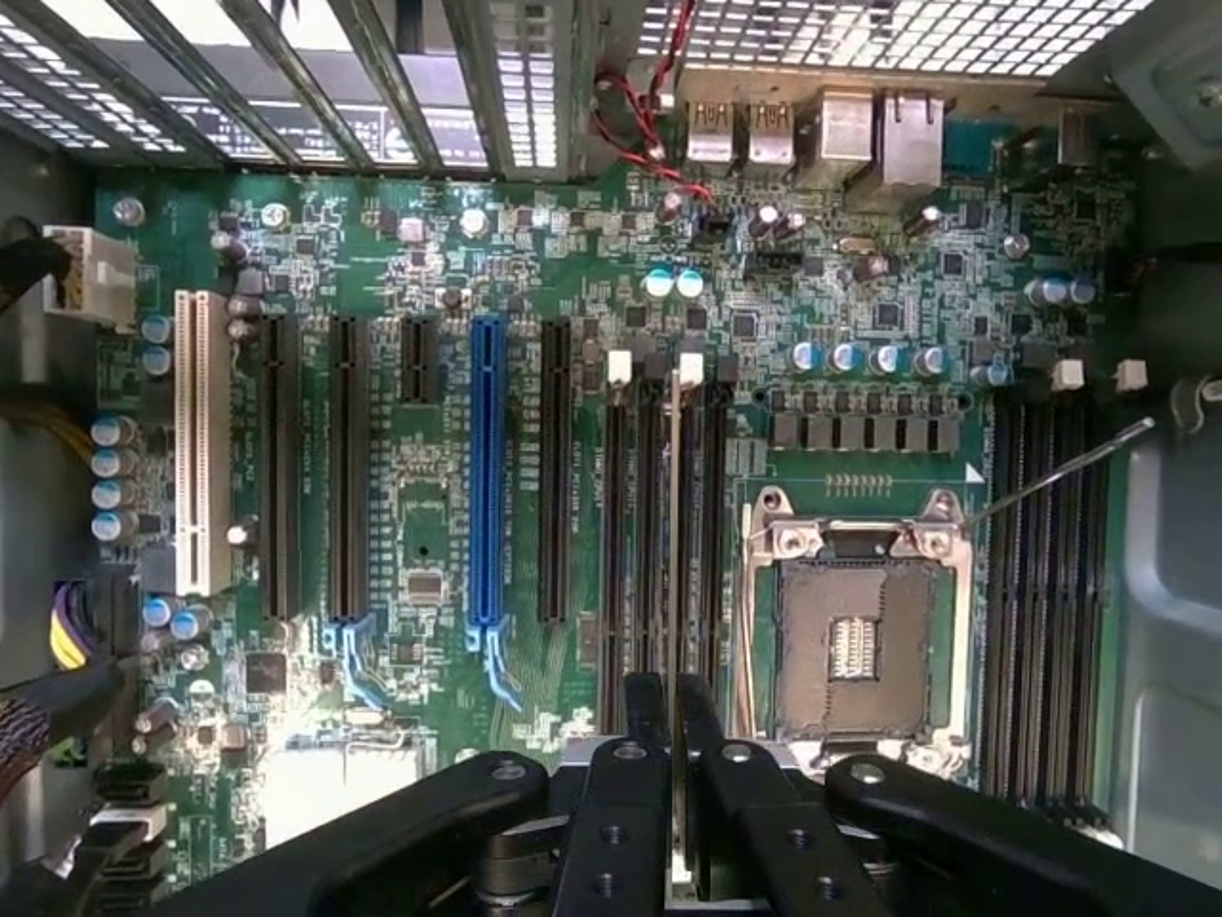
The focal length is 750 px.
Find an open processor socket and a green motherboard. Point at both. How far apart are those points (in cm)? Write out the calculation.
Open processor socket: pixel (858, 640), depth ≈ 23.7 cm
Green motherboard: pixel (411, 554), depth ≈ 22.9 cm
Gap across the image ≈ 14.2 cm
Depth gap = 23.7 - 22.9 = 0.8 cm
Distance = √(gap across the image² + depth gap²) = √(14.2² + 0.8²) = 14.2 cm
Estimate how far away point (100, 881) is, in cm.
20.6
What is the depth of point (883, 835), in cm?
9.5
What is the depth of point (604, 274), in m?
0.229
